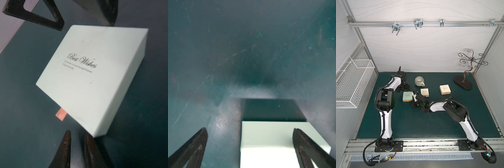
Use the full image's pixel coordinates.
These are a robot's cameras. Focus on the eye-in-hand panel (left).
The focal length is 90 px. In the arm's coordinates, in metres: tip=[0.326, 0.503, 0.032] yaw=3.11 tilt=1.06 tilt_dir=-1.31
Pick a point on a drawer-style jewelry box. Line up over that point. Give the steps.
Drawer-style jewelry box: pixel (91, 75)
Spot straight below the gripper: (84, 138)
Error right in the image ≈ 0.024 m
Error up in the image ≈ 0.050 m
Image right, in the arm's axes = (cos(yaw), sin(yaw)) = (cos(3.11), sin(3.11)) = (-1.000, 0.032)
Image up, in the arm's axes = (-sin(yaw), cos(yaw)) = (-0.032, -1.000)
Move = error right * image right + error up * image up = 0.024 * (-1.000, 0.032) + 0.050 * (-0.032, -1.000) = (-0.026, -0.049) m
Target = tip + move = (0.326, 0.503) + (-0.026, -0.049) = (0.300, 0.454) m
Length of the move = sqrt((-0.026)^2 + (-0.049)^2) = 0.055 m
Lined up to begin with (within 0.02 m)? 0.055 >= 0.02, so no
